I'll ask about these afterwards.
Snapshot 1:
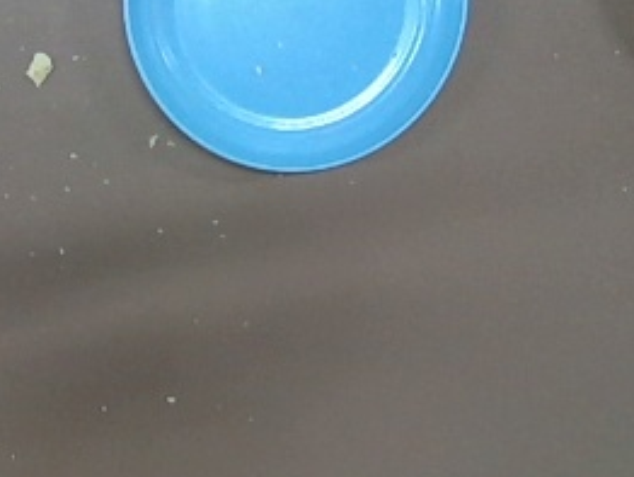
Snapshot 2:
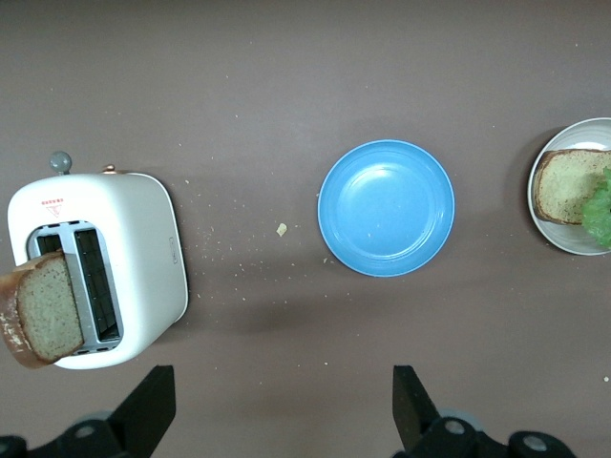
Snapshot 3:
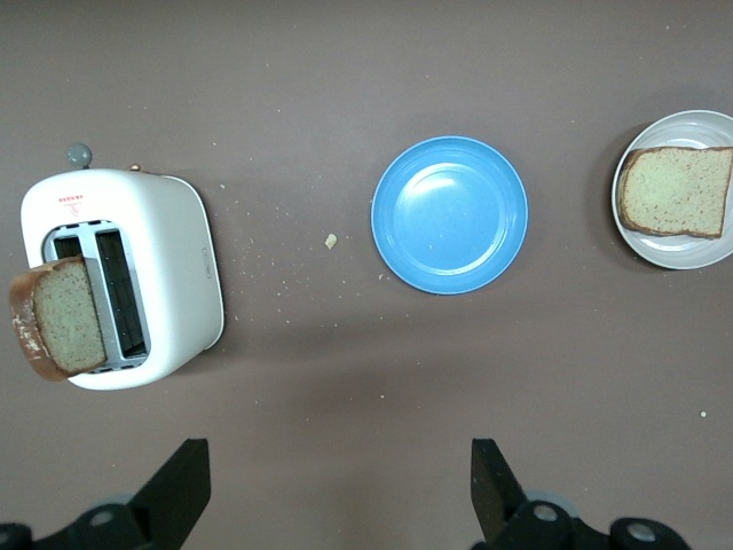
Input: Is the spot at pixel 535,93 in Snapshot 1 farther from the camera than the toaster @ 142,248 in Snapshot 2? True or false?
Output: true
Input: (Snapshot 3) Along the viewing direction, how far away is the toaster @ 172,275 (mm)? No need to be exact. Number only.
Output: 452
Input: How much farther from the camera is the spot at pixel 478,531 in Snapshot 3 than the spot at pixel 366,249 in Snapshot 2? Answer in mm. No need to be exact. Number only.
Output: 91
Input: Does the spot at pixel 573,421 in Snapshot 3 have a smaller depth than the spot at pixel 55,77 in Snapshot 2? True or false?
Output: false
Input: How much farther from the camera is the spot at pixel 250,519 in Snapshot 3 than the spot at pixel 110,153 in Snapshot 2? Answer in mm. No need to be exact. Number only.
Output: 99
